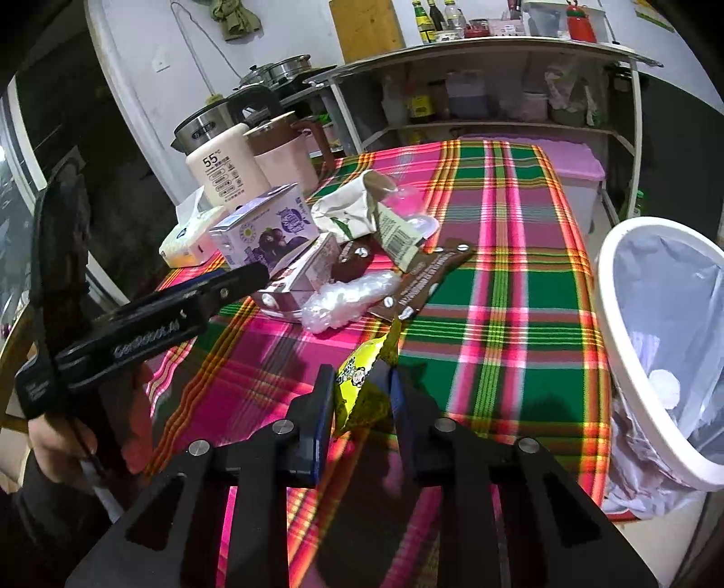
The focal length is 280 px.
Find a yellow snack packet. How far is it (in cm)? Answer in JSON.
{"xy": [363, 378], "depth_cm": 10.1}
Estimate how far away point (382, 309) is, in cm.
18.3
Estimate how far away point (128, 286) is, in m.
2.025
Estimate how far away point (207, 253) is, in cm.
37.8
